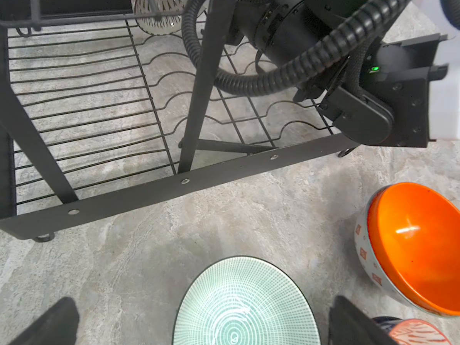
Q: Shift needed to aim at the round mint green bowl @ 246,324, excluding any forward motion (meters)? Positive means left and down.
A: (-0.04, 0.14)
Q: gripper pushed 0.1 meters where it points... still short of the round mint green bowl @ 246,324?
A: no
